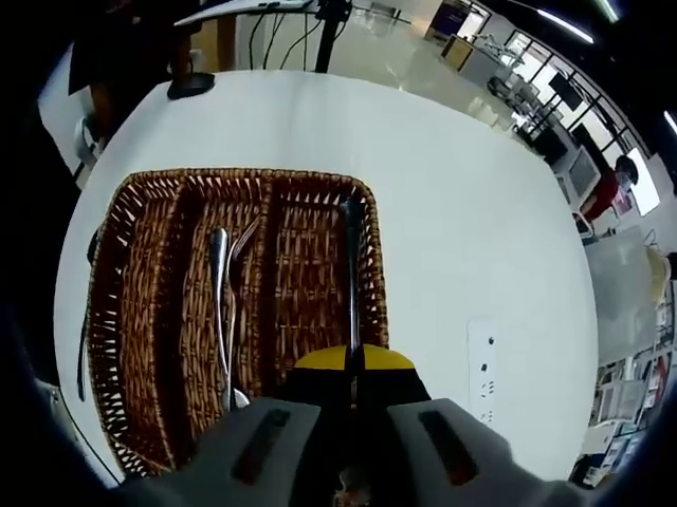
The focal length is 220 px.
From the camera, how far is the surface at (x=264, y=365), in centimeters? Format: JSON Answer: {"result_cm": 14}
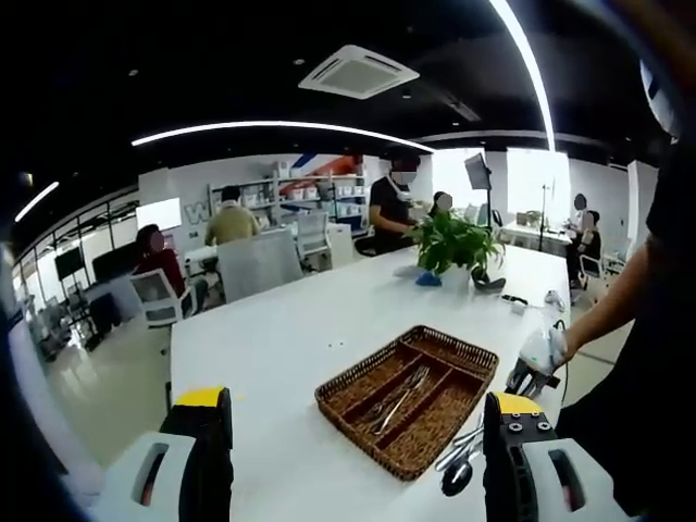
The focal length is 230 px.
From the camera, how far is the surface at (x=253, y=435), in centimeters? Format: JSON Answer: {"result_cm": 34}
